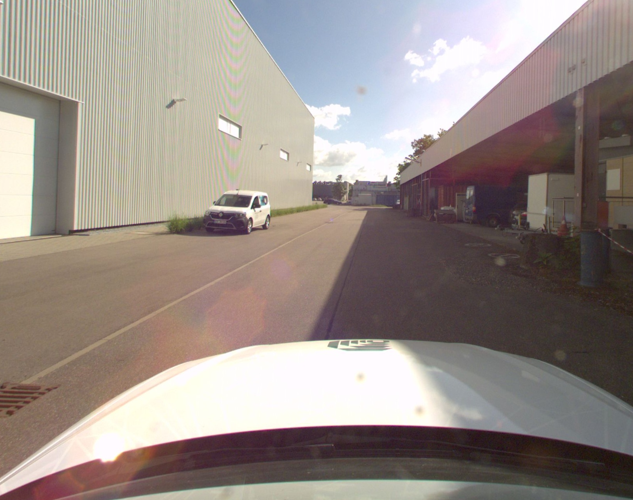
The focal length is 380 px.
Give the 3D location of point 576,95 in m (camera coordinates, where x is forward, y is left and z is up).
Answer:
(7.38, -5.72, 3.31)

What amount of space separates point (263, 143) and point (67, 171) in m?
21.7

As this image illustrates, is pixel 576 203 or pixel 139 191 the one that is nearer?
pixel 576 203

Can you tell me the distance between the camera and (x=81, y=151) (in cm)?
1326

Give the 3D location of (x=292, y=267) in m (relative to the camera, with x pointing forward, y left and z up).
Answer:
(8.79, 0.50, -0.37)

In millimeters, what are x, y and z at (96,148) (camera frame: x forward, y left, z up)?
(13956, 7764, 3652)

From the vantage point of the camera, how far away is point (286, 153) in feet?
140

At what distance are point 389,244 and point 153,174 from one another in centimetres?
1136

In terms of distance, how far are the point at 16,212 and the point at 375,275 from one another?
36.5ft

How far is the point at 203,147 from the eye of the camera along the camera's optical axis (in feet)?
72.1

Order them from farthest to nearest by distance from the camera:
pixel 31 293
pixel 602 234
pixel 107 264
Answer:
pixel 107 264, pixel 31 293, pixel 602 234

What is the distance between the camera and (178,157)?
19.5 metres

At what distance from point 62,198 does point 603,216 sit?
51.3ft

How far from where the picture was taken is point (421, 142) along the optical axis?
2597 inches

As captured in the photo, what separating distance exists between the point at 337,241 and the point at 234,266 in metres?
5.46

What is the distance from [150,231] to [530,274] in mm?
13437

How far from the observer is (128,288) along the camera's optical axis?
272 inches

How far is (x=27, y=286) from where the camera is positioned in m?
6.95

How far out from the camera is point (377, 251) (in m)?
11.2

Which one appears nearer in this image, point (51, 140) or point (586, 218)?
point (586, 218)

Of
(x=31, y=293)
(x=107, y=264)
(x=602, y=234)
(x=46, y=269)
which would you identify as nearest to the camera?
(x=602, y=234)

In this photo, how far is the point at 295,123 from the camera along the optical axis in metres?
45.6

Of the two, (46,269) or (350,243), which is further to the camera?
(350,243)
